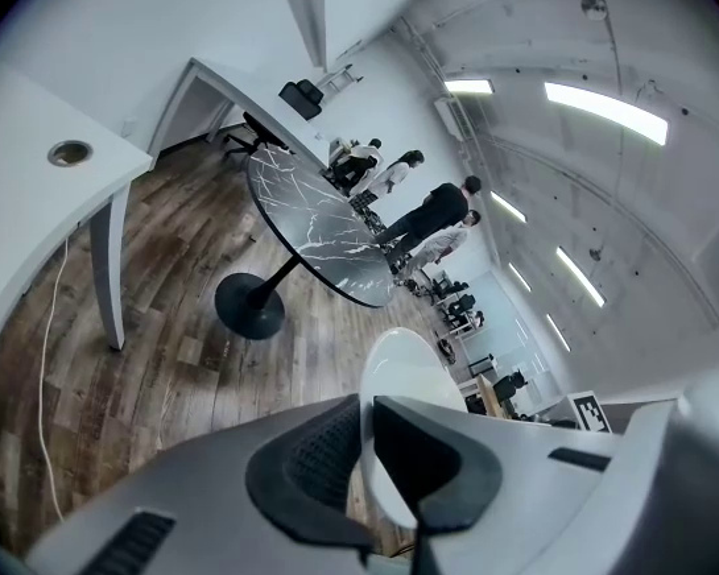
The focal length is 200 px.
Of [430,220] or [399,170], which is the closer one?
[430,220]

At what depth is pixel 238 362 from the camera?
0.852m

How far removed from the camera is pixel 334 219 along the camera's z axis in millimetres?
802

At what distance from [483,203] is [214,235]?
236.43 inches

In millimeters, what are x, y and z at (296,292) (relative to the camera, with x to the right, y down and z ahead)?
(-475, 31, 1468)

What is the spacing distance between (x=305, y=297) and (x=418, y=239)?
1.560 metres

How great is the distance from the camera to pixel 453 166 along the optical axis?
4457 mm

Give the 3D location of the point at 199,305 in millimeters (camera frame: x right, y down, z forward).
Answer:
(-788, 75, 841)

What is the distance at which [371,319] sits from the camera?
2171mm

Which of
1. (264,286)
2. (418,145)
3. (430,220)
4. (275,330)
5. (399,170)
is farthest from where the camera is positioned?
(418,145)

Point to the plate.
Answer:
(409,377)

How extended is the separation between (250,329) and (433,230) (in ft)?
7.028

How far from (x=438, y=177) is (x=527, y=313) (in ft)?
16.094

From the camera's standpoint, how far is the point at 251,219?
1.475 meters

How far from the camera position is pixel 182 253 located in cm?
88.3

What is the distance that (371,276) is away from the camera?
78.5 centimetres

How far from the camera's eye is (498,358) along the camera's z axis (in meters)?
5.219

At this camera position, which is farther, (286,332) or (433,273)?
(433,273)
